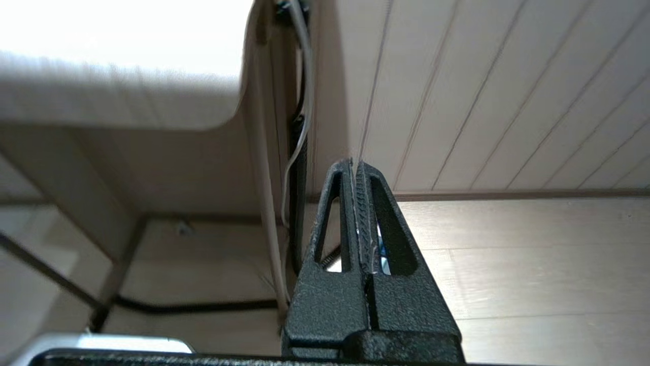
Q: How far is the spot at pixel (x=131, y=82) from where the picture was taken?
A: 199 mm
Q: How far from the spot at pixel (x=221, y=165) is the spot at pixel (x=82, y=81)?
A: 520 mm
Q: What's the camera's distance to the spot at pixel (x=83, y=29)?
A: 201 mm
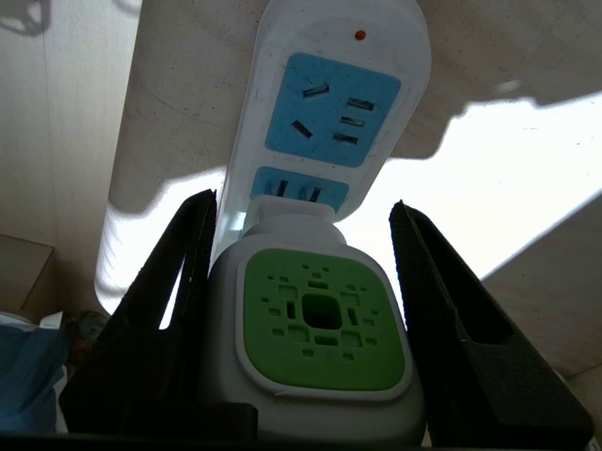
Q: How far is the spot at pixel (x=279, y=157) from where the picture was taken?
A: 139 mm
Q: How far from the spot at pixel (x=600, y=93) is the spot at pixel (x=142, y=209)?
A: 208 mm
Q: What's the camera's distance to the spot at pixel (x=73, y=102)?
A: 1003 mm
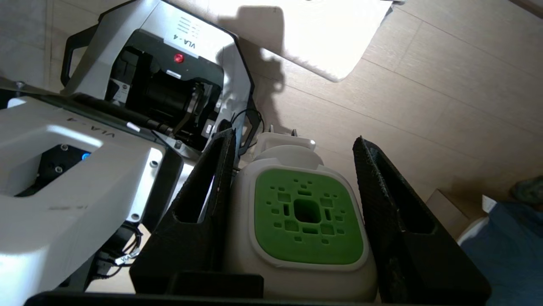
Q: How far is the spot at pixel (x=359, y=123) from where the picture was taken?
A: 1169 mm
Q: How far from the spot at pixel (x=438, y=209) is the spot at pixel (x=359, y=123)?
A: 625 mm
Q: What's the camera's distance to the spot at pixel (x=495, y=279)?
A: 933 mm
